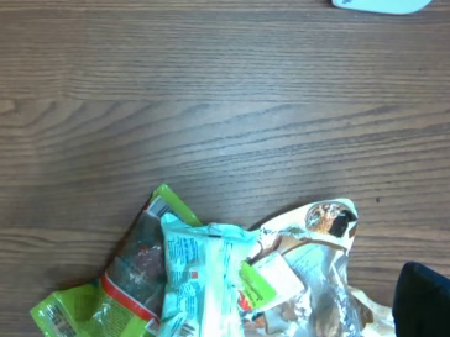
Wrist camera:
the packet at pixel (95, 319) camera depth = 333 millimetres
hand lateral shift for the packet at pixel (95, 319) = 69 millimetres left
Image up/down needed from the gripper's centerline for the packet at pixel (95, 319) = down
